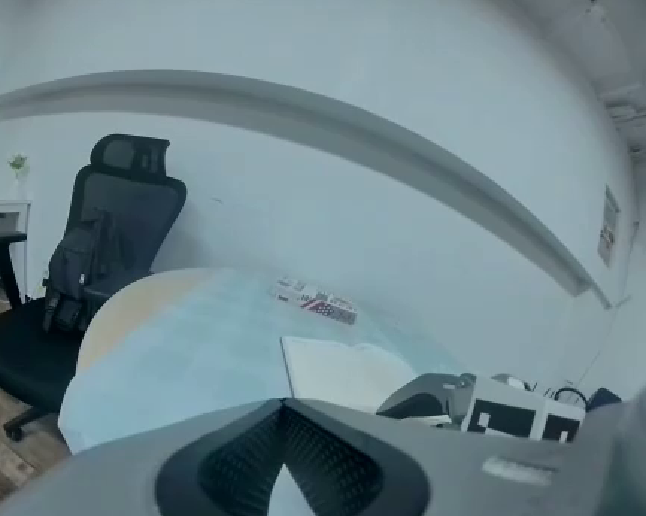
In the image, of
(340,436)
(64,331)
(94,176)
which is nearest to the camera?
(340,436)

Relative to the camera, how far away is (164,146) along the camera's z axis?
2.275 ft

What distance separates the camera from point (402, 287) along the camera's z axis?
1.109 metres

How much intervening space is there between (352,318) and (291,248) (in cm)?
48.5

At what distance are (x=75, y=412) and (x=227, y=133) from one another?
111.9 centimetres

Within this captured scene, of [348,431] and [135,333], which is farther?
[135,333]

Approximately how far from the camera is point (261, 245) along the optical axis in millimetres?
988

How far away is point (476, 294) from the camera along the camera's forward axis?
3.907 feet

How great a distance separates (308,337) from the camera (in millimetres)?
451

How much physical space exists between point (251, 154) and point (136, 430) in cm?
105.3

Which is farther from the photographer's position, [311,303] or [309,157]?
[309,157]

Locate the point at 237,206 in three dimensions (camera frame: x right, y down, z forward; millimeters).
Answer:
(-371, -240, 959)

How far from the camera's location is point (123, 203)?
2.179 ft

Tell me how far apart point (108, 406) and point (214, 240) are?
3.002ft

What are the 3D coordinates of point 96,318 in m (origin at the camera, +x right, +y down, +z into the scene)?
(-0.327, 0.079, 0.216)

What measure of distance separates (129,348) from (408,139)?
1.172 metres

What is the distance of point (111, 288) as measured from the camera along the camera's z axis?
0.331 metres

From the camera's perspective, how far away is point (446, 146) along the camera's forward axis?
919 mm

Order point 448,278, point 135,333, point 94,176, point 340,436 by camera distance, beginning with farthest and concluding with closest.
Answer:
1. point 448,278
2. point 94,176
3. point 135,333
4. point 340,436

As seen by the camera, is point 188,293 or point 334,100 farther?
point 334,100

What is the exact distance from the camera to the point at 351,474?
0.188 feet

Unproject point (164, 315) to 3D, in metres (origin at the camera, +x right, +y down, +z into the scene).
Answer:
(-0.265, 0.093, 0.310)

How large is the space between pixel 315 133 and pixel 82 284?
1.102 m
